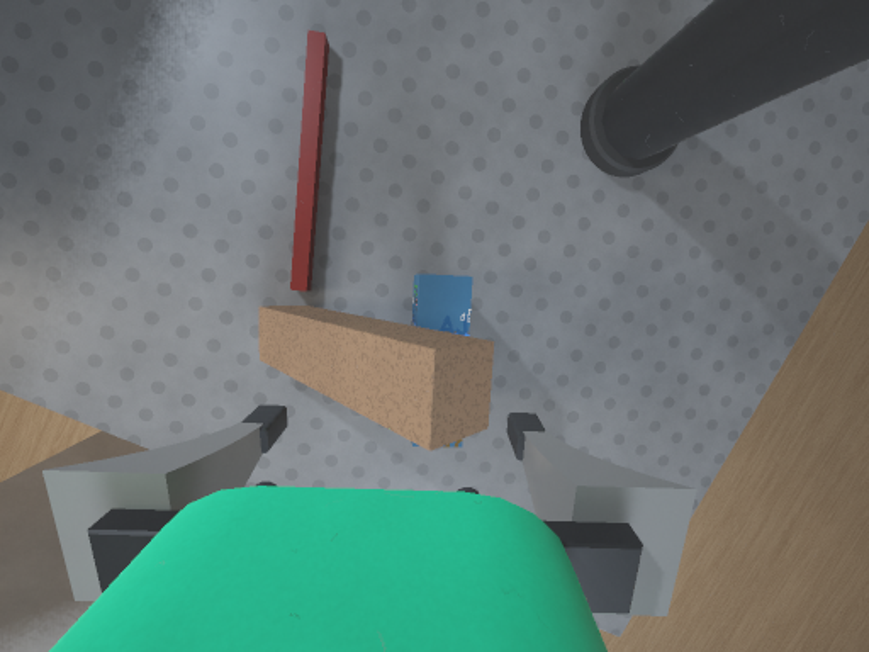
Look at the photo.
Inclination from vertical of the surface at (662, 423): 90°
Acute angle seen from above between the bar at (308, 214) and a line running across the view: 83°
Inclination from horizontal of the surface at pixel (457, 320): 0°
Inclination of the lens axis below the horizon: 81°
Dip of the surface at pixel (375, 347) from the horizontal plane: 51°
